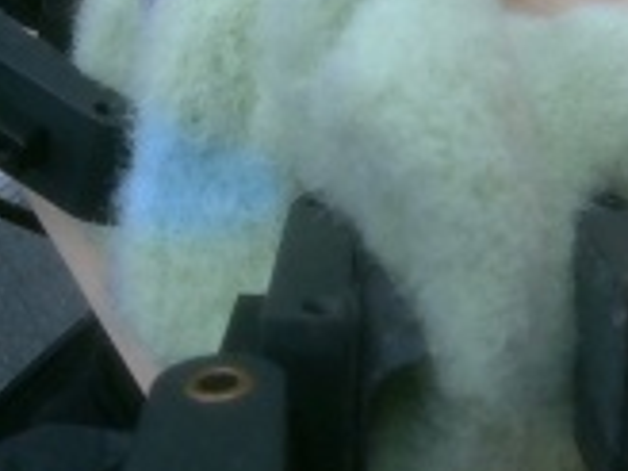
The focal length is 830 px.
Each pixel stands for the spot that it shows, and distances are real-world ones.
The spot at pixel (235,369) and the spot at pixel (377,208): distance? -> about 24 millimeters
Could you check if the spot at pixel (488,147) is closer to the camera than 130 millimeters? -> yes
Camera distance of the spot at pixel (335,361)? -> about 74 millimeters
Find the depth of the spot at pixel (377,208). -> about 87 millimeters
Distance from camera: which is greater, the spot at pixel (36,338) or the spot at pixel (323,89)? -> the spot at pixel (36,338)
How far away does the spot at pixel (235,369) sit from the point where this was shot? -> about 72 millimeters
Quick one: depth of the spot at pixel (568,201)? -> about 91 millimeters
